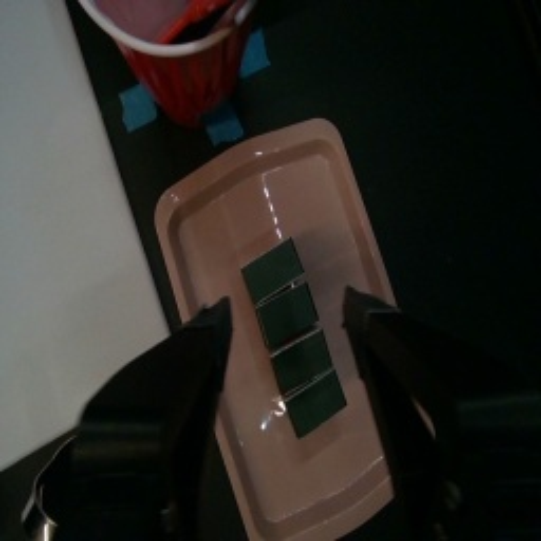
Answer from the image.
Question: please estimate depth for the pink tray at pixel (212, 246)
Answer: It's 247 millimetres away.

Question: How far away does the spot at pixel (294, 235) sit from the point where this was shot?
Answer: It's about 255 millimetres away.

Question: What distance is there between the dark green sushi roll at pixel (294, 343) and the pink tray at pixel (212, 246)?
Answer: roughly 84 millimetres

